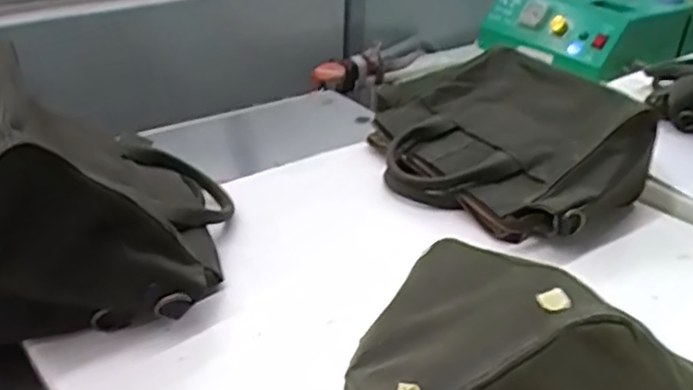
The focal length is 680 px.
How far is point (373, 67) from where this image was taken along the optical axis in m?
1.376

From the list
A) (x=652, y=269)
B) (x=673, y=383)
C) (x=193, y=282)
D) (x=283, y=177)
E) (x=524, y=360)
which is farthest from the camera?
(x=283, y=177)

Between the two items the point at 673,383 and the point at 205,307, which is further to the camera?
the point at 205,307

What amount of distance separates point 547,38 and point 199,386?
3.671 feet

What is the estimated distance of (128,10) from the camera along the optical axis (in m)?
1.169

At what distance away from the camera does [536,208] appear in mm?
648

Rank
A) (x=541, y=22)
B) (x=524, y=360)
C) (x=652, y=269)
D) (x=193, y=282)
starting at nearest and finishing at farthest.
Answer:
1. (x=524, y=360)
2. (x=193, y=282)
3. (x=652, y=269)
4. (x=541, y=22)

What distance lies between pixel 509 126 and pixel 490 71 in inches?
4.37

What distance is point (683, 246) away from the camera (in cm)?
66.4

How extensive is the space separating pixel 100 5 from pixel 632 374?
1.091 m

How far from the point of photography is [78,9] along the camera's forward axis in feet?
3.759

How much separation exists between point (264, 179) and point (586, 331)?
1.674ft

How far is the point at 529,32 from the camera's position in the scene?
1.376m

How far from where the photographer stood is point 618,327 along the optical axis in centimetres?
26.9

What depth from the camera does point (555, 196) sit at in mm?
660

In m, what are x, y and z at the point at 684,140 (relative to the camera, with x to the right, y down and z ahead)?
(0.444, -0.072, 0.886)

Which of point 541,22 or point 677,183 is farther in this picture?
point 541,22

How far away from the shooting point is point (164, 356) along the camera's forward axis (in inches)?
19.22

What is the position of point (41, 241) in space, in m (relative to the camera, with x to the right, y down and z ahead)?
(-0.198, 0.030, 0.439)

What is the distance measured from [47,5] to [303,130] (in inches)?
19.00

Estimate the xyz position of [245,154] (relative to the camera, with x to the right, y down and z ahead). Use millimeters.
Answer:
(-141, -57, 940)

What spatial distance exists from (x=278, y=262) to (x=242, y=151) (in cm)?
37.7

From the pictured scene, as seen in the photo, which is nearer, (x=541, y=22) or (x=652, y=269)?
(x=652, y=269)
